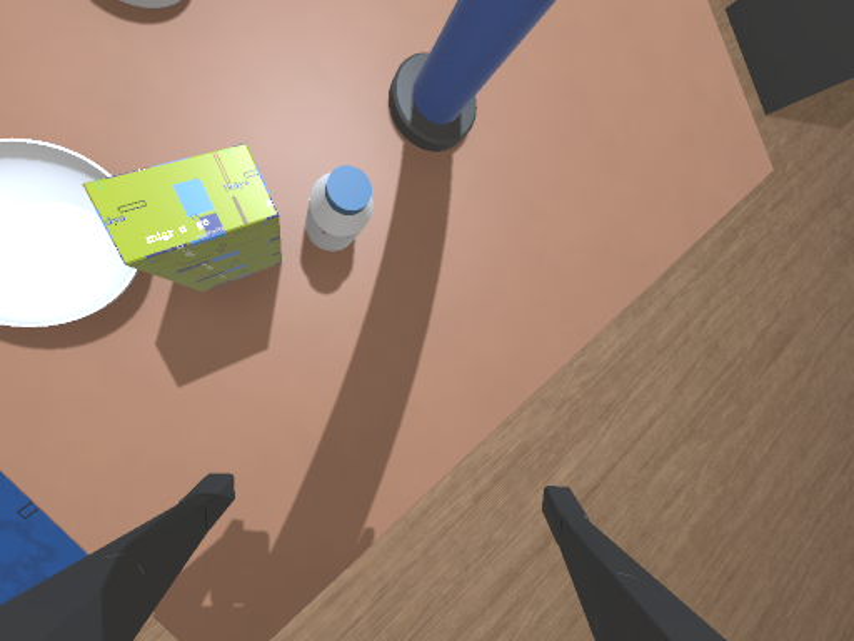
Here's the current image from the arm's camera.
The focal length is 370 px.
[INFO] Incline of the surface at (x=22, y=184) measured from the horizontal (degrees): 34 degrees
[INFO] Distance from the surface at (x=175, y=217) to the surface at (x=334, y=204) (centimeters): 10 cm
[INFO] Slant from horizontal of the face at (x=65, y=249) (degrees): 0 degrees
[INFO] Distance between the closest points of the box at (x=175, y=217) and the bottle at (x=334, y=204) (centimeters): 3 cm
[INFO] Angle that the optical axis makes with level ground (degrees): 69 degrees
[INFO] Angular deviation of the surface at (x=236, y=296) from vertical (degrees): 90 degrees
